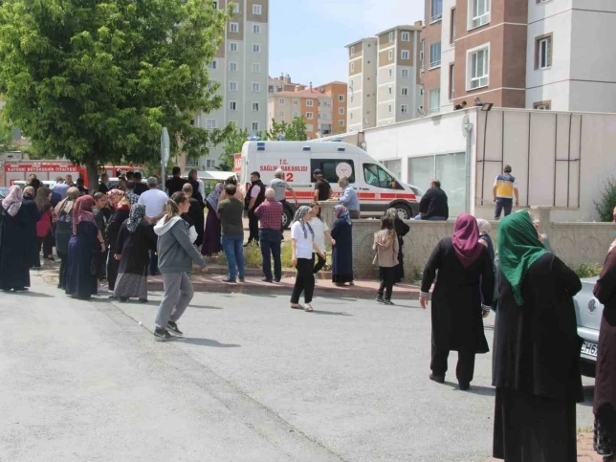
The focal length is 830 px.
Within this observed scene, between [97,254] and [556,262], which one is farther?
[97,254]

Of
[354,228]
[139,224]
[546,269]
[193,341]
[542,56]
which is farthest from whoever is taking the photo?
[542,56]

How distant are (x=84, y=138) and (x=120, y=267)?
560 centimetres

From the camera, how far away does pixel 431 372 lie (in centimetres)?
894

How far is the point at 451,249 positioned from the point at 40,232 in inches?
463

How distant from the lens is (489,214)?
27.1 metres

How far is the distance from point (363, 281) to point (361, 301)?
209 cm

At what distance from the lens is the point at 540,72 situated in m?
36.3

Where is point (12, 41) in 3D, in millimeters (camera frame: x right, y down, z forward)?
(-6186, -3971, 17371)

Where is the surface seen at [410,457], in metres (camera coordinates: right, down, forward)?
(0.76, 1.67, 6.17)

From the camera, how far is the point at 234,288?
15.7 m

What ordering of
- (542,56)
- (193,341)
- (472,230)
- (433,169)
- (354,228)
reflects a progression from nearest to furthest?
1. (472,230)
2. (193,341)
3. (354,228)
4. (433,169)
5. (542,56)

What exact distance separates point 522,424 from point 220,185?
1305 centimetres

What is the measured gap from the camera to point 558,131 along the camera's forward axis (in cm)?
2803

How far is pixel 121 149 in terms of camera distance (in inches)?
741

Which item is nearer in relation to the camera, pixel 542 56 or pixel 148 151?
pixel 148 151

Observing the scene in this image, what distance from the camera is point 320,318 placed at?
12.9 m

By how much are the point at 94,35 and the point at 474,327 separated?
12900 mm

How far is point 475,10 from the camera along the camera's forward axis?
39382mm

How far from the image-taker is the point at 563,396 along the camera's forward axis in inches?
210

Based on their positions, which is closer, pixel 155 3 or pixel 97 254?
pixel 97 254

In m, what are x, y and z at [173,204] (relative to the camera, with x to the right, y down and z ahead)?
(-1.70, -0.34, 10.54)

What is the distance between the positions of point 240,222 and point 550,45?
2493 centimetres
